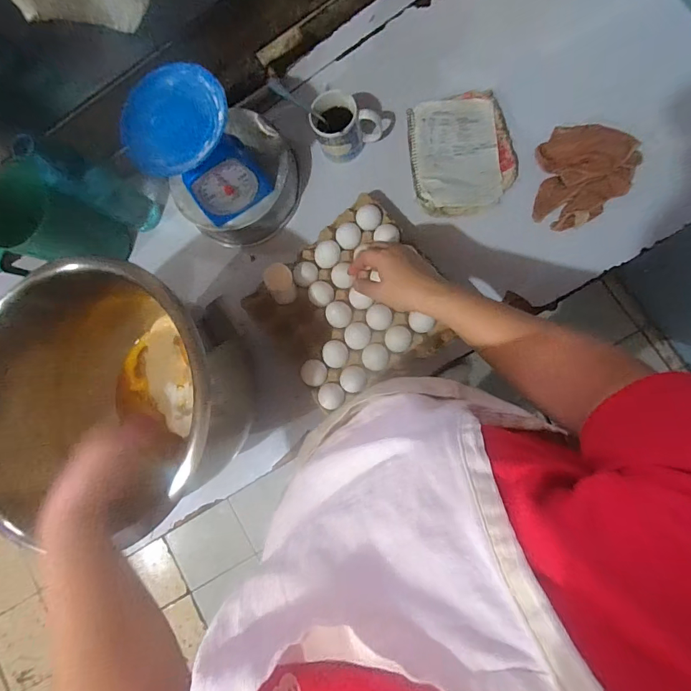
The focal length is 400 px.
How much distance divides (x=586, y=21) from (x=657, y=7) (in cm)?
10.2

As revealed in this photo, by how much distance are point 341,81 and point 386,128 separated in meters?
0.15

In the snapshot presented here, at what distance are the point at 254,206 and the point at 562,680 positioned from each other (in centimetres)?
68.9

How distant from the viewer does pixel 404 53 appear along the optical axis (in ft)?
2.52

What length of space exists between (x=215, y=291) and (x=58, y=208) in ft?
0.99

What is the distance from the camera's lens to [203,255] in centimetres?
80.7

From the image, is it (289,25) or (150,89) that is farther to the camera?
(289,25)

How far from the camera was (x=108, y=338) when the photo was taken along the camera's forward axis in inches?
29.31

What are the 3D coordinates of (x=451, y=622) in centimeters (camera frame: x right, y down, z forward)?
(4.7, 12.4, 18.2)

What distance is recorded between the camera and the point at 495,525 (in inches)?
7.77

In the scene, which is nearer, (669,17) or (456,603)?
(456,603)

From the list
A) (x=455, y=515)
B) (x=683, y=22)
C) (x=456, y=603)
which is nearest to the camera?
(x=456, y=603)

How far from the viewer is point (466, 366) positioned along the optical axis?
651 mm

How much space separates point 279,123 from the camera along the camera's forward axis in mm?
738

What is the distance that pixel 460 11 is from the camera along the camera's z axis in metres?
0.74

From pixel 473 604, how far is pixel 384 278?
0.40 meters

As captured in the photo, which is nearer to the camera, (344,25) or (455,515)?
(455,515)

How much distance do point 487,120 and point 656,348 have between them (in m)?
1.10

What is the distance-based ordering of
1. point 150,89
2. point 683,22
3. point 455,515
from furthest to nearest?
point 683,22 > point 150,89 > point 455,515

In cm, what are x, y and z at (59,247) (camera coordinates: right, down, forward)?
(-52.3, -17.9, 71.0)

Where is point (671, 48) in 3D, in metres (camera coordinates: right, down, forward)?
(0.536, -0.489, 0.654)

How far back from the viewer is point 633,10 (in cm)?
67.8

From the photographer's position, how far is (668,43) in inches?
25.84
